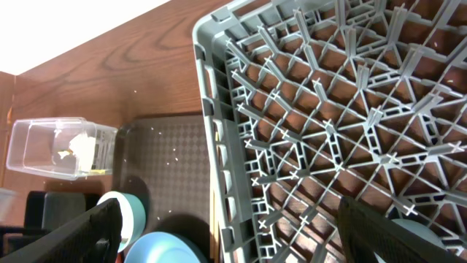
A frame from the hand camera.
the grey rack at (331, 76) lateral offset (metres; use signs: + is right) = +0.15
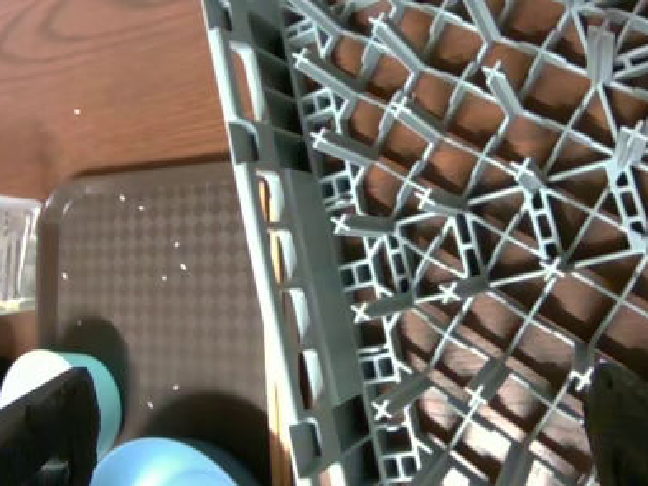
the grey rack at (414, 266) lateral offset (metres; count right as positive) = +0.05
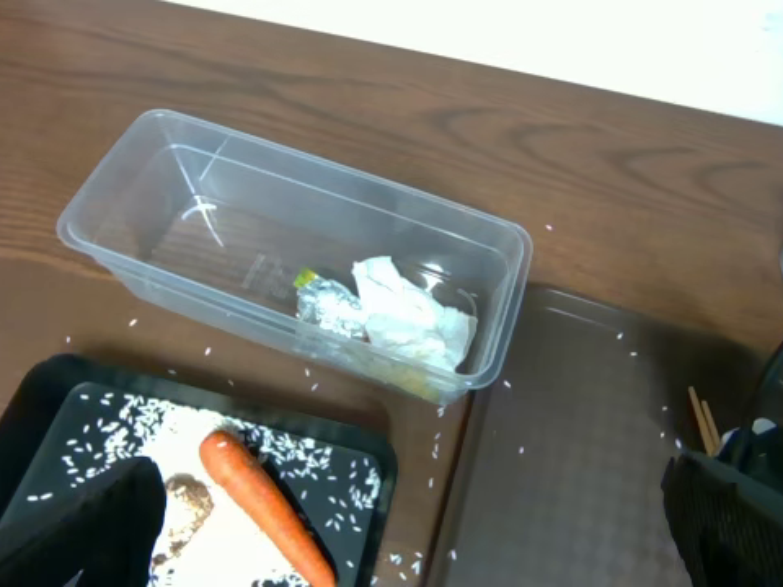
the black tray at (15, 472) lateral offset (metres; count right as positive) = -0.28
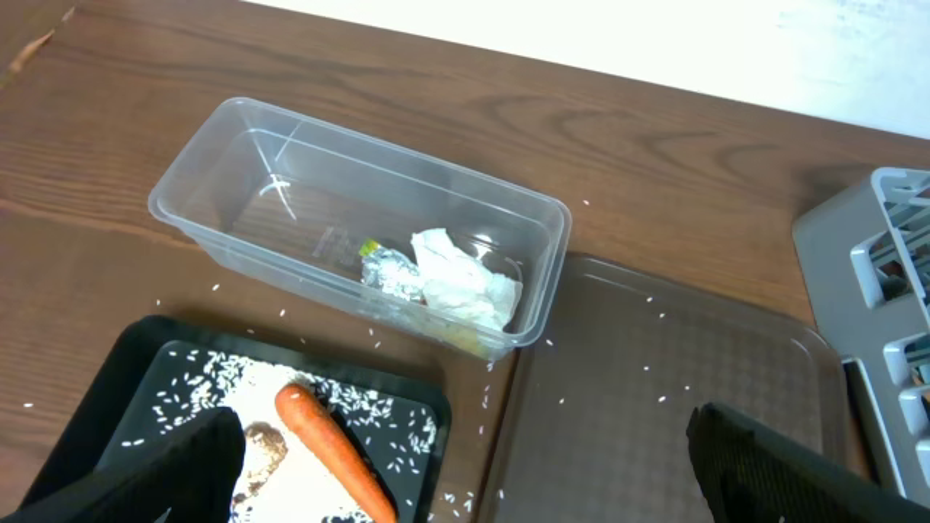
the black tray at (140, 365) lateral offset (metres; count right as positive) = -0.27
